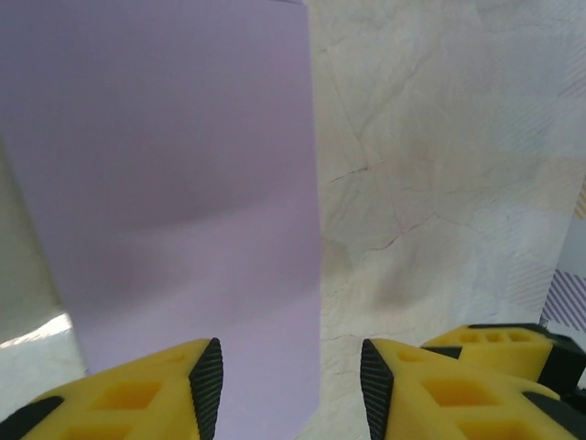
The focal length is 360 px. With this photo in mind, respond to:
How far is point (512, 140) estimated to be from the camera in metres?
0.283

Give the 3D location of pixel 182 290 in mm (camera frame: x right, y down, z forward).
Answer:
(-36, 24, 125)

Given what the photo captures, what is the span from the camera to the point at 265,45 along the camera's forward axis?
0.391ft

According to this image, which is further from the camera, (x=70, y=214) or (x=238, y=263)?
(x=238, y=263)

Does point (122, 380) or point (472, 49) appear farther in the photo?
point (472, 49)

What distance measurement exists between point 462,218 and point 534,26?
5.67 inches

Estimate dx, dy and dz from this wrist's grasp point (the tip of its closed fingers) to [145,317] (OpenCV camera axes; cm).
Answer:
(-4.8, -0.3, 2.5)

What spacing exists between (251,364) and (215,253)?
59 mm

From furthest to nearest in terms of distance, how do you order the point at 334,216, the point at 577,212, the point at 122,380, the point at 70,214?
1. the point at 577,212
2. the point at 334,216
3. the point at 70,214
4. the point at 122,380

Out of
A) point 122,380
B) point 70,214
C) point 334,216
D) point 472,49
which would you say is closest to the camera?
point 122,380

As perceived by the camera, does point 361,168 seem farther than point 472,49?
No

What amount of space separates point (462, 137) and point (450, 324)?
0.163 meters

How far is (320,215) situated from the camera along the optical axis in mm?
160

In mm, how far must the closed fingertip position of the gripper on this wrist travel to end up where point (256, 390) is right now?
84

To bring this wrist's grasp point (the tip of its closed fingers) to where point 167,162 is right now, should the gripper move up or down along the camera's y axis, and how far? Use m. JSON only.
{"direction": "up", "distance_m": 0.053}

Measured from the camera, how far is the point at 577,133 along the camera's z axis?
15.95 inches

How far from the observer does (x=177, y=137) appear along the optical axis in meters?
0.109

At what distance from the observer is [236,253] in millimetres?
135

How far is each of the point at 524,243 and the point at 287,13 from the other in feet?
1.233

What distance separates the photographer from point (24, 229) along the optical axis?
0.089 meters

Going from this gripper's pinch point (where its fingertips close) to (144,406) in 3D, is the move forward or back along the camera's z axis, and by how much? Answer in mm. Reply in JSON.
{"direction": "back", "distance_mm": 22}

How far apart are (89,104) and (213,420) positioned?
0.276 ft

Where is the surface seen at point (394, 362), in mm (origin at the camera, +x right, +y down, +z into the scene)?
(22, 29, 75)

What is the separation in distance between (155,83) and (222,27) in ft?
0.091

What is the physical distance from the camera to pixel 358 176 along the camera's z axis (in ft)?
0.556

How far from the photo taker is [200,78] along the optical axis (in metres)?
0.108

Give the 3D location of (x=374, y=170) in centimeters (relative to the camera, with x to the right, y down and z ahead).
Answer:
(4.2, -2.5, 17.6)
